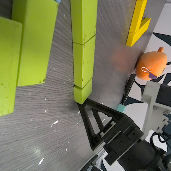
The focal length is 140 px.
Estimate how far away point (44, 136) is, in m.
0.190
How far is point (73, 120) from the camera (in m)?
0.255
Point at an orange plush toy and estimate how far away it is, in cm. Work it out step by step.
Location: (150, 66)
Edge pixels: (146, 52), (156, 78)
Span in pixels = sqrt((156 - 146)^2 + (78 - 52)^2) = 28 px
Physical span: about 10.7 cm
Distance = focal length * physical span / span in pixels = 140 * 10.7 / 28 = 53.5 cm
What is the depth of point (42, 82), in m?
0.123
